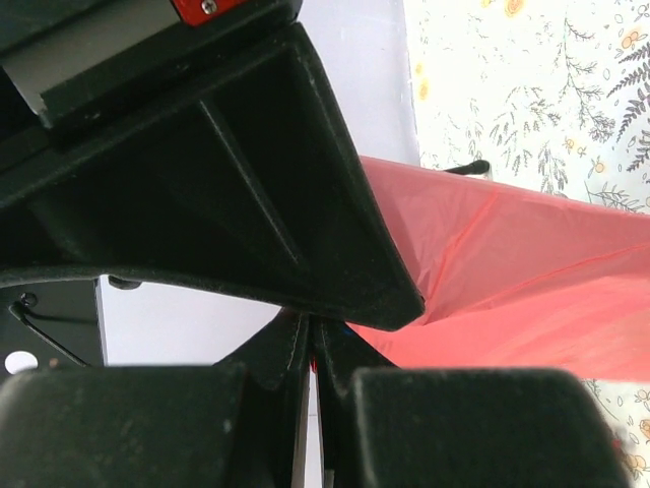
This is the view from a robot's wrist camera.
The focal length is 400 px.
From where the picture was taken, the spot at pixel x=403, y=43 is about 70.5 cm away.
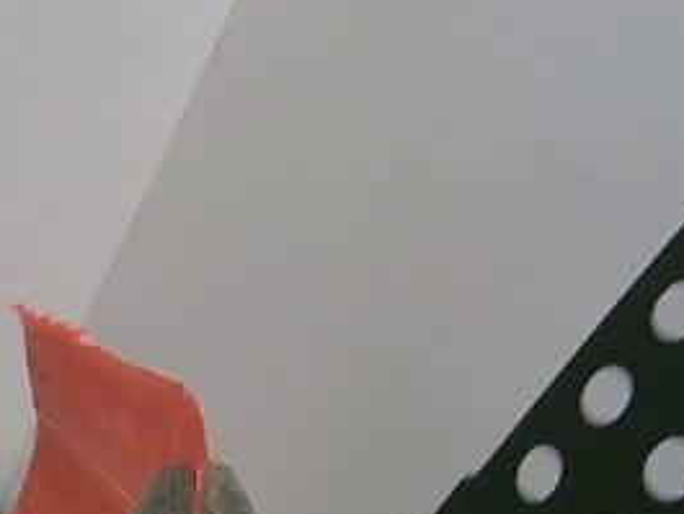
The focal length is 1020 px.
From where the picture was taken, the spot at pixel x=89, y=241 is about 85.8 cm away.
